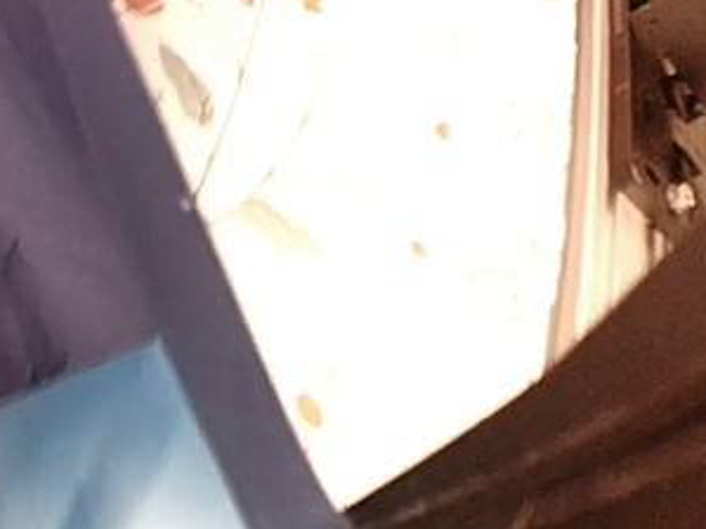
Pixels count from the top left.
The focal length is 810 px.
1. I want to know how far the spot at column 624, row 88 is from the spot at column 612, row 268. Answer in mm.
about 80 mm
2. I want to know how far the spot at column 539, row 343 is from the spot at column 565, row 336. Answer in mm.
about 13 mm
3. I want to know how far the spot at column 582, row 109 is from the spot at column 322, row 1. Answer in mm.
about 127 mm
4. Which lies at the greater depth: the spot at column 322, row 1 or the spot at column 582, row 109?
the spot at column 582, row 109
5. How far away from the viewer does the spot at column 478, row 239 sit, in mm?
about 243 mm
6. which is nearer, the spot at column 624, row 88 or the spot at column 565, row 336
the spot at column 565, row 336
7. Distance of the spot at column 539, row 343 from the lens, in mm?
about 250 mm
